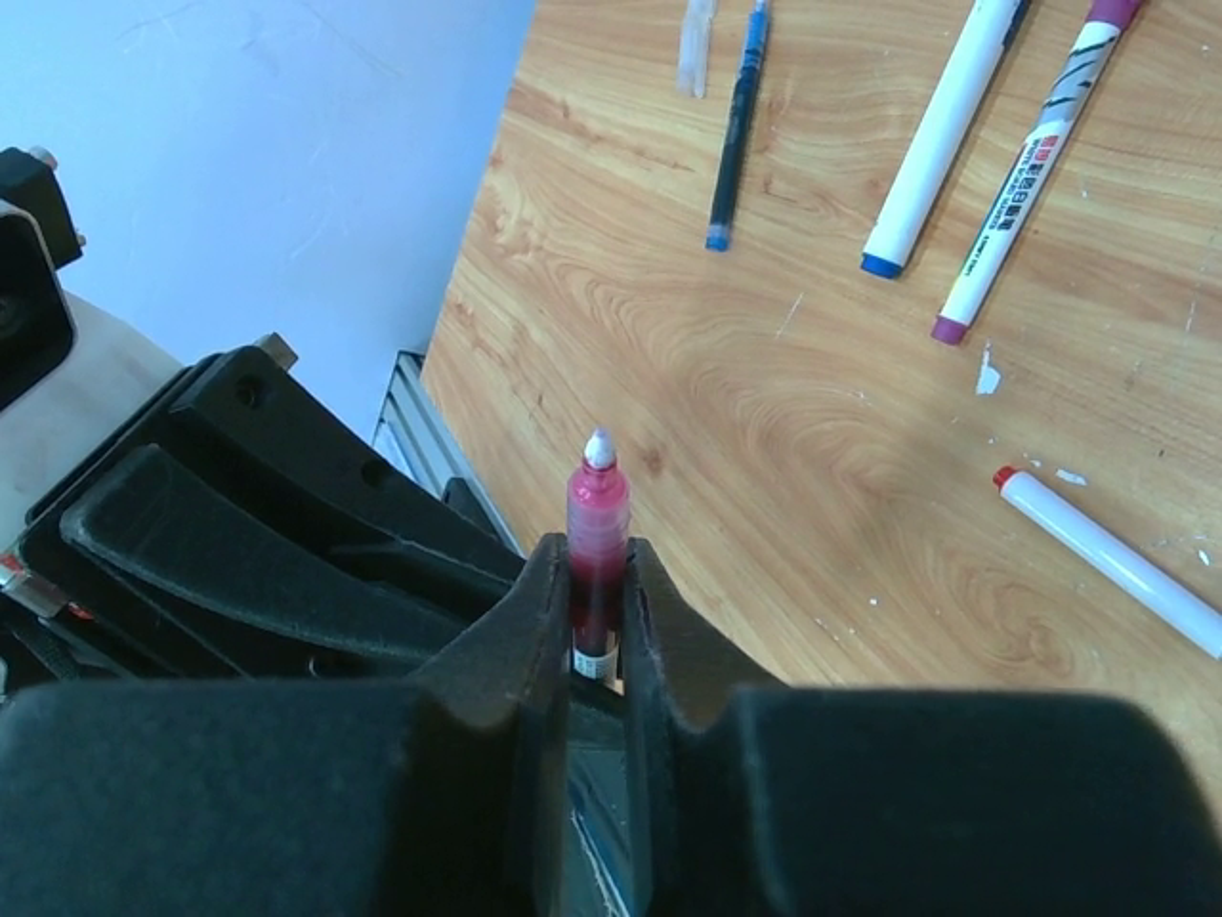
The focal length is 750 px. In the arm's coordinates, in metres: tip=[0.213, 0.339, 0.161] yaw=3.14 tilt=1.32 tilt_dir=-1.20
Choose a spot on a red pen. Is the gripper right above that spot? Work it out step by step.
Red pen: at (600, 514)
Spot straight below the gripper: (973, 587)
Offset right in the picture ≈ 0.036 m, ignoring height (the point only appears left of the landing spot because of the viewpoint)
Offset up in the picture ≈ 0.000 m
Picture right, in the arm's axes = (cos(yaw), sin(yaw)) = (cos(3.14), sin(3.14)) = (-1.000, 0.002)
Picture up, in the arm's axes = (-sin(yaw), cos(yaw)) = (-0.002, -1.000)
Move = offset right × picture right + offset up × picture up = 0.036 × (-1.000, 0.002) + 0.000 × (-0.002, -1.000) = (-0.036, 0.000) m
Goal = tip + move = (0.213, 0.339) + (-0.036, 0.000) = (0.177, 0.339) m
Length of the move = √((-0.036)² + 0.000²) = 0.036 m
Lined up (within 0.02 m)? 0.036 ≥ 0.02, so no
